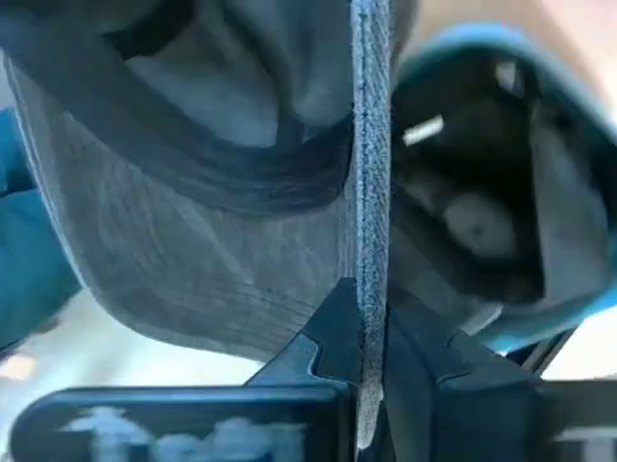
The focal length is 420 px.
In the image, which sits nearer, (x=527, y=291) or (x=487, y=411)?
(x=487, y=411)

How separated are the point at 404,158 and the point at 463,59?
0.085 m

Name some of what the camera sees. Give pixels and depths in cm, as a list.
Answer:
- bin [607, 193]: 29.6 cm

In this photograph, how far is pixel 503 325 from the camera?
0.329 meters

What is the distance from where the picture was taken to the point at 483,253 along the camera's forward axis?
30.9cm

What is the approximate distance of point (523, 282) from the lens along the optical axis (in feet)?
0.985

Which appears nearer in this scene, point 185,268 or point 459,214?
point 185,268

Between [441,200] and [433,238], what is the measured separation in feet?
0.097

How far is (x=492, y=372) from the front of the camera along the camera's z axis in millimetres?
59

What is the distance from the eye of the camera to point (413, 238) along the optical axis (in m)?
0.314

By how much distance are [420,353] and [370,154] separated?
0.128ft

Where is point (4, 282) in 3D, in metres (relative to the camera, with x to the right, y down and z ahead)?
(-0.477, 0.082, 0.683)

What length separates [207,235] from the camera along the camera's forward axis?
19.0 cm

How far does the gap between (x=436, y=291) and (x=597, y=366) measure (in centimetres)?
24.2

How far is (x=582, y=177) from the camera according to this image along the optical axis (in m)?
0.280

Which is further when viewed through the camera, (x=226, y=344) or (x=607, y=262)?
(x=607, y=262)

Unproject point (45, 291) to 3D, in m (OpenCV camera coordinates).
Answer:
(-0.433, 0.101, 0.713)

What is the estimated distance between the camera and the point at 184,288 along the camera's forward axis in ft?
0.599
